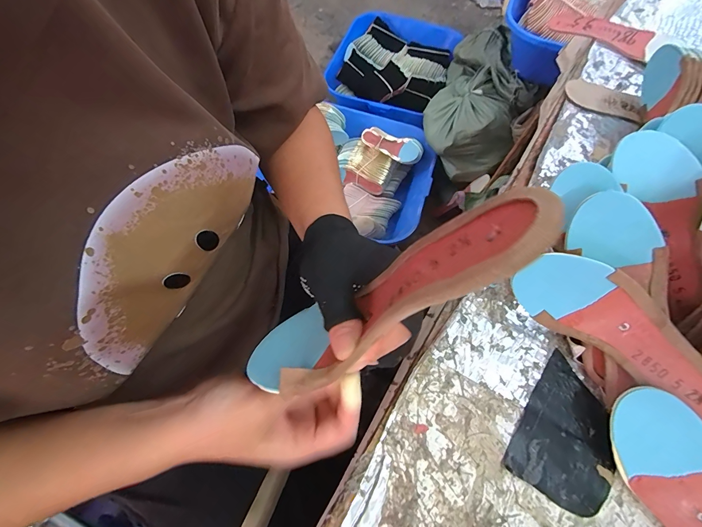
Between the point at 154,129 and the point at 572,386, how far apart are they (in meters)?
0.387

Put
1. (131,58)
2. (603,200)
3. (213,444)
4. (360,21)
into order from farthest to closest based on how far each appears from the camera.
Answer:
(360,21) → (603,200) → (213,444) → (131,58)

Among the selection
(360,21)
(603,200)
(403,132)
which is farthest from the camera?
(360,21)

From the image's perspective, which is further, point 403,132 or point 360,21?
point 360,21

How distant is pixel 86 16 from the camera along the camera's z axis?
163 mm

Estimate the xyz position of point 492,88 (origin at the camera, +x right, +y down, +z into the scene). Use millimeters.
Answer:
(452, -559, 1044)

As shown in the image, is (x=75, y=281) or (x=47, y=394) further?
(x=47, y=394)

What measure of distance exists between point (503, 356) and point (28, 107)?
37.2 centimetres

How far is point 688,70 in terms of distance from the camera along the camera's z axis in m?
0.394

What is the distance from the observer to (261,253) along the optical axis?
40.7 cm

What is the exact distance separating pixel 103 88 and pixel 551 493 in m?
0.411

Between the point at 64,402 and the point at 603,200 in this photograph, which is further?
the point at 603,200

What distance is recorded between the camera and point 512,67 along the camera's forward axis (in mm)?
1035

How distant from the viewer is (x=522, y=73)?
3.317ft

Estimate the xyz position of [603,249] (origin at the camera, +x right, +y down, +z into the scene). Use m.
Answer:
(0.226, -0.013, 0.292)

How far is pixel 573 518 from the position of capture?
0.822 feet

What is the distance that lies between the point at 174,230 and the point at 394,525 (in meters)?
0.270

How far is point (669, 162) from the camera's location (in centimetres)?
30.3

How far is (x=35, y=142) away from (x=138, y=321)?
128 mm

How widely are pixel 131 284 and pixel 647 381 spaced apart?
15.80 inches

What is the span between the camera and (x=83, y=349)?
0.216m

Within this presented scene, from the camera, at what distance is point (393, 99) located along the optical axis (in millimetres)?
1360

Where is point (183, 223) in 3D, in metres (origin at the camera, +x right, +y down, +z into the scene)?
(-0.121, -0.029, 0.236)
